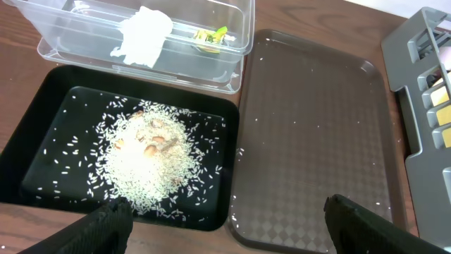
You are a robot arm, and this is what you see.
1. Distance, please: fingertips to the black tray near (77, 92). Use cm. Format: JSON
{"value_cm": 34.6}
